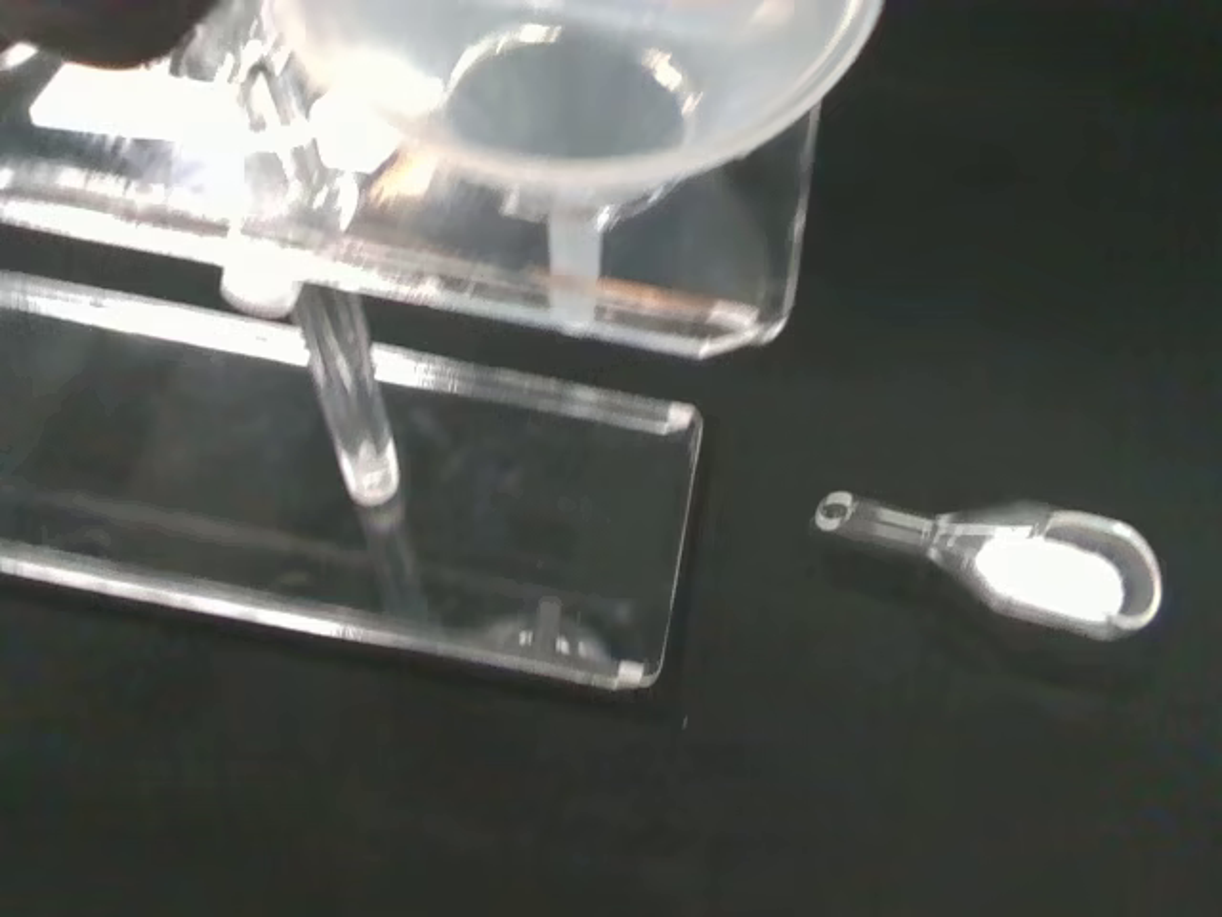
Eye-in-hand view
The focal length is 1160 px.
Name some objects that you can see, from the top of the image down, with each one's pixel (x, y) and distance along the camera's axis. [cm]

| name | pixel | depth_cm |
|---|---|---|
| clear plastic funnel | [579, 111] | 20.2 |
| clear glass tube | [333, 325] | 27.9 |
| clear acrylic stand | [275, 465] | 36.7 |

